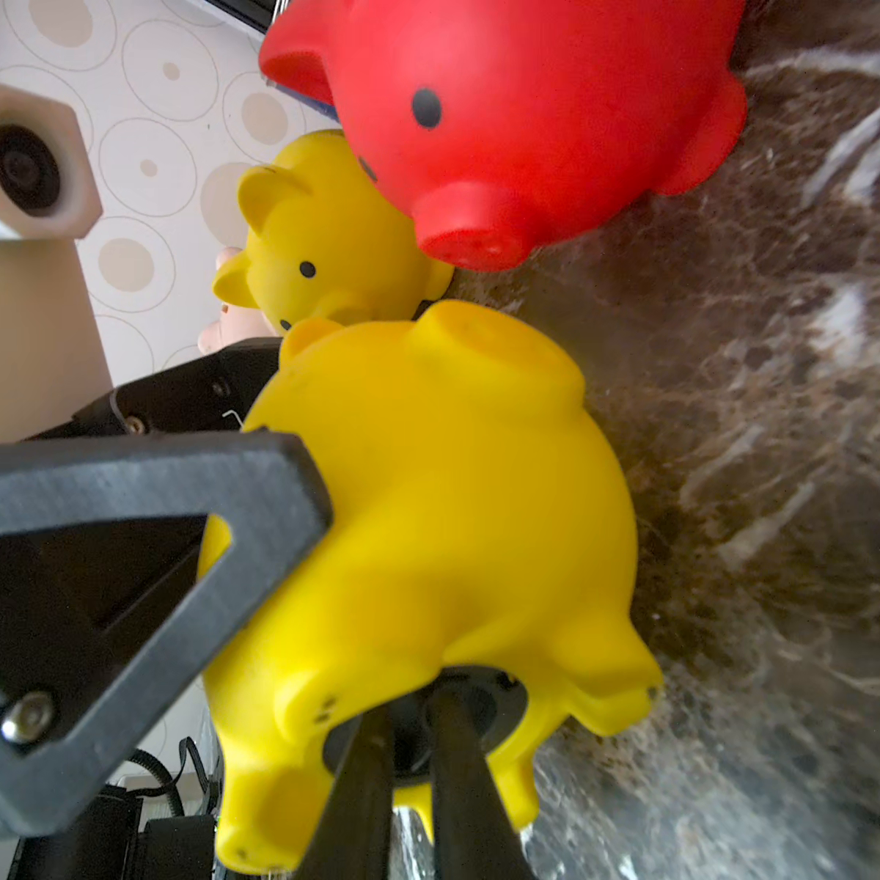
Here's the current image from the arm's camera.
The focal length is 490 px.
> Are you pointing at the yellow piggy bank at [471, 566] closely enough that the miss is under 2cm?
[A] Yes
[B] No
B
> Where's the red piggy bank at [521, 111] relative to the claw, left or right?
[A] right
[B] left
A
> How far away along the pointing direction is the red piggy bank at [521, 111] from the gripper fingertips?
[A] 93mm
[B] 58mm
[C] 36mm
B
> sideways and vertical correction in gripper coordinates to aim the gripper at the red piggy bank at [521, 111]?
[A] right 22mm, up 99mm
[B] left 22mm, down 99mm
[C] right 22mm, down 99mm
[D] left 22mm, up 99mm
A
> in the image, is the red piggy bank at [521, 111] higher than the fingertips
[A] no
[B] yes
B
